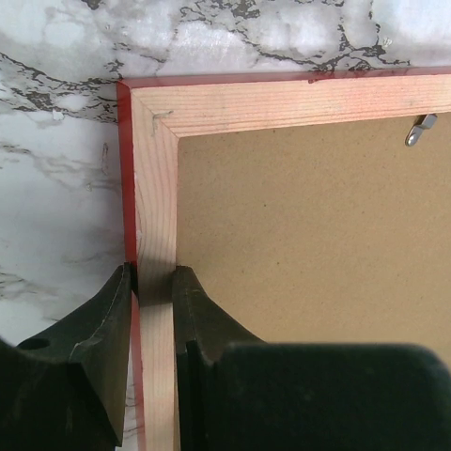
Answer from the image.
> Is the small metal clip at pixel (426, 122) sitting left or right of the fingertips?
right
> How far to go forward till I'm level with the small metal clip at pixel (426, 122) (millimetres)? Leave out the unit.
60
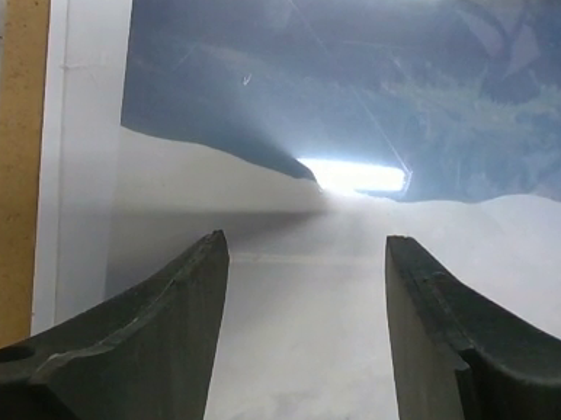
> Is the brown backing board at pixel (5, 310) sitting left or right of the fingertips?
left
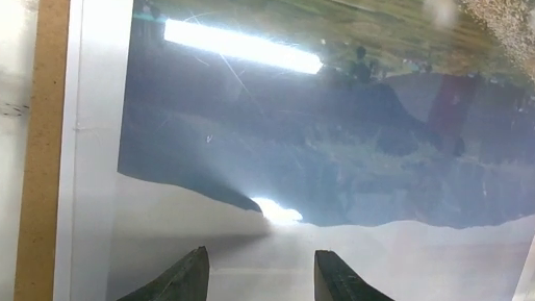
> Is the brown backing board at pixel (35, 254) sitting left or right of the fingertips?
left
